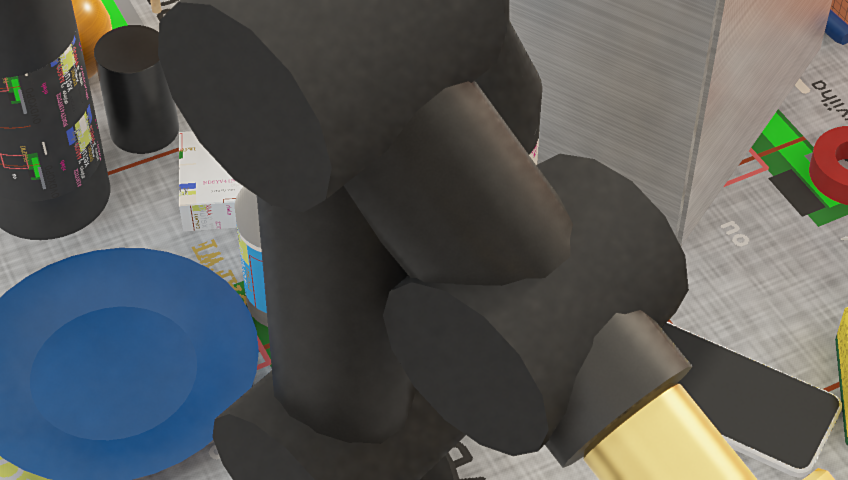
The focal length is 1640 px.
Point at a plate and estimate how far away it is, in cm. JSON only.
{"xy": [119, 363], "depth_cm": 107.2}
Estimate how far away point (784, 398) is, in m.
1.049
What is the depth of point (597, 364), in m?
0.744
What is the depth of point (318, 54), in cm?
63.6
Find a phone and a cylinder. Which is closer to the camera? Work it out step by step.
Phone: pixel (757, 404), depth ≈ 104.6 cm
Cylinder: pixel (135, 90), depth ≈ 115.6 cm
Compare the depths: 104.6 < 115.6
Closer to the camera: phone
